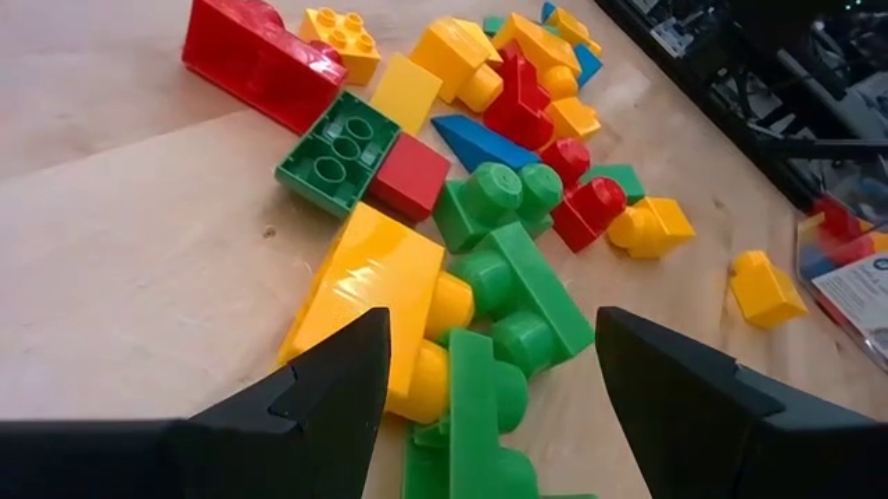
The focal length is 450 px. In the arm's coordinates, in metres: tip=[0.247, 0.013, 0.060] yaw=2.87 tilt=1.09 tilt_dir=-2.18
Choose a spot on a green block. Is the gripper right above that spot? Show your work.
Green block: at (328, 168)
Spot straight below the gripper: (407, 386)
Gap right in the image ~ -0.036 m
Gap up in the image ~ 0.089 m
Image right, in the arm's axes = (cos(yaw), sin(yaw)) = (cos(2.87), sin(2.87)) = (-0.963, 0.268)
Image up, in the arm's axes = (-sin(yaw), cos(yaw)) = (-0.268, -0.963)
Move = gap right * image right + gap up * image up = -0.036 * (-0.963, 0.268) + 0.089 * (-0.268, -0.963) = (0.011, -0.095) m
Target = tip + move = (0.247, 0.013) + (0.011, -0.095) = (0.258, -0.082) m
Length of the move = sqrt(0.011**2 + (-0.095)**2) = 0.096 m
Lined up (within 0.02 m)? 0.096 >= 0.02, so no
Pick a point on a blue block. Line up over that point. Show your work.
Blue block: at (479, 146)
Spot straight below the gripper: (407, 386)
Gap right in the image ~ 0.043 m
Gap up in the image ~ 0.154 m
Image right, in the arm's axes = (cos(yaw), sin(yaw)) = (cos(2.87), sin(2.87)) = (-0.963, 0.268)
Image up, in the arm's axes = (-sin(yaw), cos(yaw)) = (-0.268, -0.963)
Move = gap right * image right + gap up * image up = 0.043 * (-0.963, 0.268) + 0.154 * (-0.268, -0.963) = (-0.083, -0.137) m
Target = tip + move = (0.247, 0.013) + (-0.083, -0.137) = (0.164, -0.124) m
Length of the move = sqrt((-0.083)**2 + (-0.137)**2) = 0.160 m
Lined up before the move (within 0.02 m)? 0.160 >= 0.02, so no
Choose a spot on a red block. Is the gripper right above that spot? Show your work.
Red block: at (408, 180)
Spot straight below the gripper: (407, 386)
Gap right in the image ~ -0.002 m
Gap up in the image ~ 0.096 m
Image right, in the arm's axes = (cos(yaw), sin(yaw)) = (cos(2.87), sin(2.87)) = (-0.963, 0.268)
Image up, in the arm's axes = (-sin(yaw), cos(yaw)) = (-0.268, -0.963)
Move = gap right * image right + gap up * image up = -0.002 * (-0.963, 0.268) + 0.096 * (-0.268, -0.963) = (-0.024, -0.093) m
Target = tip + move = (0.247, 0.013) + (-0.024, -0.093) = (0.223, -0.080) m
Length of the move = sqrt((-0.024)**2 + (-0.093)**2) = 0.096 m
Lined up (within 0.02 m)? 0.096 >= 0.02, so no
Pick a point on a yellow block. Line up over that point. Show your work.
Yellow block: at (408, 88)
Spot straight below the gripper: (407, 386)
Gap right in the image ~ -0.007 m
Gap up in the image ~ 0.165 m
Image right, in the arm's axes = (cos(yaw), sin(yaw)) = (cos(2.87), sin(2.87)) = (-0.963, 0.268)
Image up, in the arm's axes = (-sin(yaw), cos(yaw)) = (-0.268, -0.963)
Move = gap right * image right + gap up * image up = -0.007 * (-0.963, 0.268) + 0.165 * (-0.268, -0.963) = (-0.037, -0.161) m
Target = tip + move = (0.247, 0.013) + (-0.037, -0.161) = (0.210, -0.148) m
Length of the move = sqrt((-0.037)**2 + (-0.161)**2) = 0.165 m
Lined up before the move (within 0.02 m)? 0.165 >= 0.02, so no
